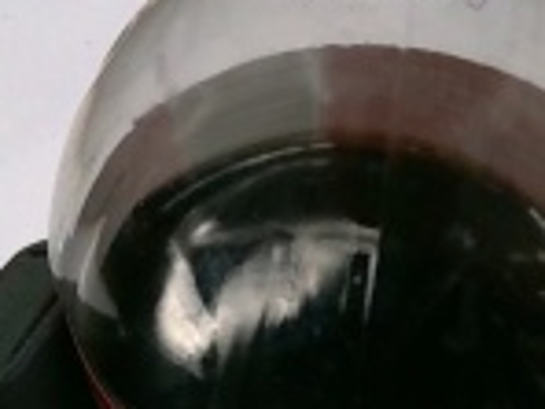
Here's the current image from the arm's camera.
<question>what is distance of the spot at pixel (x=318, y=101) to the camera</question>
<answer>6.7 cm</answer>
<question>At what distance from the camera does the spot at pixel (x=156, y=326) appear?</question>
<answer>6.9 cm</answer>
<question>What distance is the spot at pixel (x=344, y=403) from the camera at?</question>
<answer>6.4 cm</answer>
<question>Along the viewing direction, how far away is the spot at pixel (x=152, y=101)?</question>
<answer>7.1 cm</answer>
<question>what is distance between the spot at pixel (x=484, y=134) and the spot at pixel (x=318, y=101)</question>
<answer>1.4 cm</answer>
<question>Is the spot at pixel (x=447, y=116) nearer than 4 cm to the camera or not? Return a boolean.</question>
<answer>false</answer>
